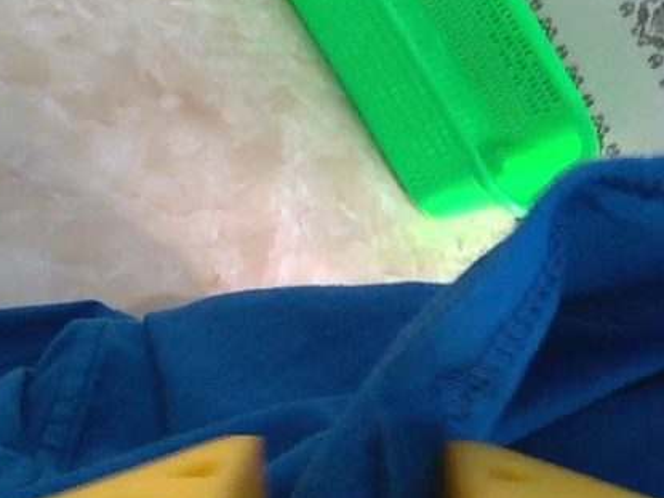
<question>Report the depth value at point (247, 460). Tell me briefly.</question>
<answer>Looks like 8.5 cm.</answer>
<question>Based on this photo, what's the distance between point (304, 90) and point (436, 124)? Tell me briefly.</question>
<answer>Just about 11.7 cm.</answer>
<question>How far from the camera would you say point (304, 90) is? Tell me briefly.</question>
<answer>Roughly 52.7 cm from the viewpoint.</answer>
